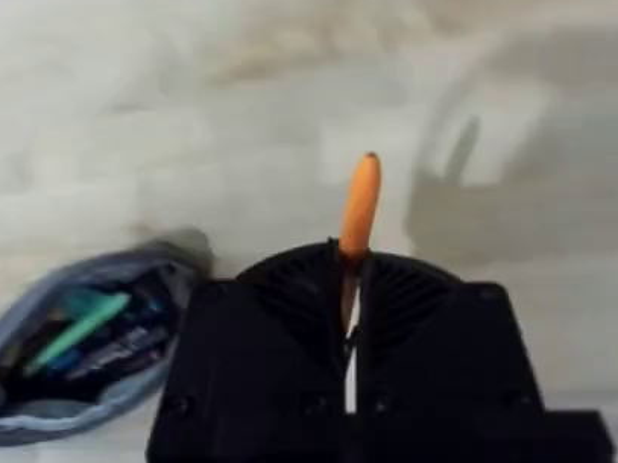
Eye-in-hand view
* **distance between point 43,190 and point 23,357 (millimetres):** 121
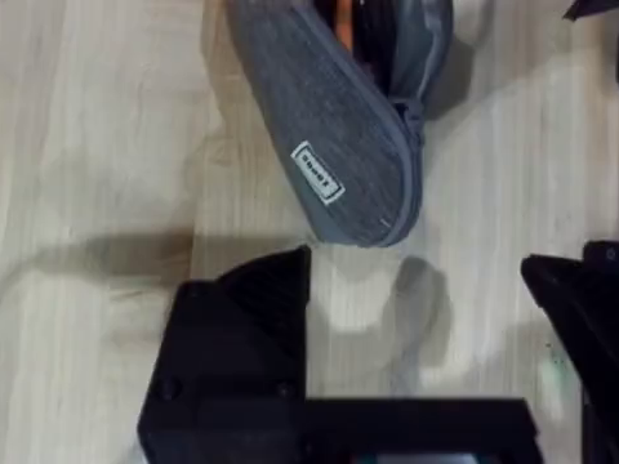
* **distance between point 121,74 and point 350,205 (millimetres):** 167
